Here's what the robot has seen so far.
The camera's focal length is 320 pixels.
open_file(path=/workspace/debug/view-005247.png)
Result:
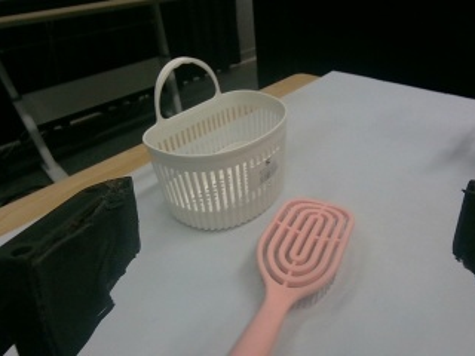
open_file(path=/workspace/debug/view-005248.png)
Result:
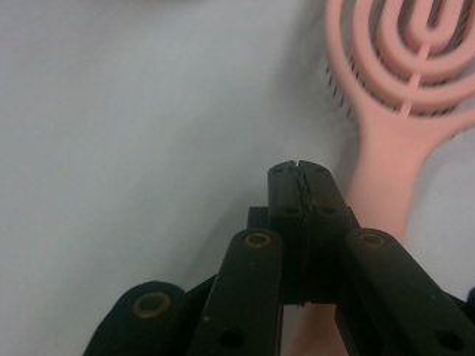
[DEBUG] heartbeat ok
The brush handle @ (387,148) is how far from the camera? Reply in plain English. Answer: Close to 10.2 centimetres.
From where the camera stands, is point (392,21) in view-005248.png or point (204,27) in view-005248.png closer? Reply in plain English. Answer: Point (392,21) in view-005248.png.
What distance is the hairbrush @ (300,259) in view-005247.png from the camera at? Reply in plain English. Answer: The depth is 27.0 centimetres.
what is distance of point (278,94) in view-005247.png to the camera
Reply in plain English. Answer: Roughly 71.1 centimetres.
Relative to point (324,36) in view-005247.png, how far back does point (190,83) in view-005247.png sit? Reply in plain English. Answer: The gap is 151.5 centimetres.
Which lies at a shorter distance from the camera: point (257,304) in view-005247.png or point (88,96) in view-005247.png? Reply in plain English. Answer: Point (257,304) in view-005247.png is nearer.
